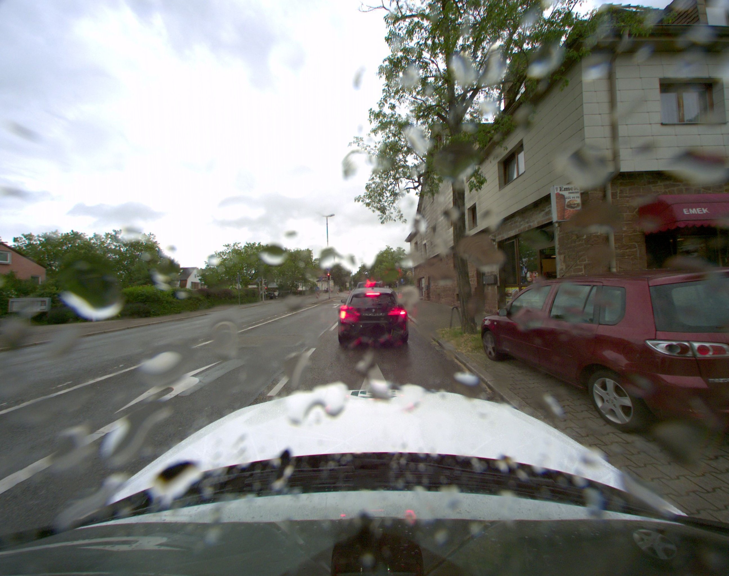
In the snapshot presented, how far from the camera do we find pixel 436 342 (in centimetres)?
721

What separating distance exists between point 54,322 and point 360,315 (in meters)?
22.0

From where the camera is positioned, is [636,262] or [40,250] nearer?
[636,262]

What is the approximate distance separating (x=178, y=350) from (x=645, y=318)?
8.65m

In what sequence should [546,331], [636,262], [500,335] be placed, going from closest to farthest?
[546,331]
[500,335]
[636,262]

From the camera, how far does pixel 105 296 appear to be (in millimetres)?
18042

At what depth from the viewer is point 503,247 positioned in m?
11.0

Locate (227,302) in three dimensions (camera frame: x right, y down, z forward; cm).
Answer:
(-1467, 162, 2820)

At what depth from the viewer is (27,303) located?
17.1 metres

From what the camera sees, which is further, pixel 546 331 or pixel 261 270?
pixel 261 270

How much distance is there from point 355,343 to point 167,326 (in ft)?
37.4

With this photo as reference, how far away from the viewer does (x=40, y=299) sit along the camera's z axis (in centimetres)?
1706

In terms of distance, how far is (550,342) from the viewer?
346cm

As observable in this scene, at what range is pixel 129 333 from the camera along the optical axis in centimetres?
1101

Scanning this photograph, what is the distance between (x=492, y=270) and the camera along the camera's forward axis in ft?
38.0

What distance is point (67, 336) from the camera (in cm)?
1093

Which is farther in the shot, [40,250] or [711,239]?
[40,250]

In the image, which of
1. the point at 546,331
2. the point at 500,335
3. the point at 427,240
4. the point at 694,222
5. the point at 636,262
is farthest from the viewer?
the point at 427,240

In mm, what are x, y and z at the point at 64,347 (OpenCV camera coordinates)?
(-9373, 1865, 8383)

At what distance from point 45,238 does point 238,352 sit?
72.5m

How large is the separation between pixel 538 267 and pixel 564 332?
841 cm

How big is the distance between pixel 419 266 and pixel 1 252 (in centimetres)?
4876

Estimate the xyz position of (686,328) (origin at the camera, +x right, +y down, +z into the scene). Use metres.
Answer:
(2.65, 0.35, 2.28)
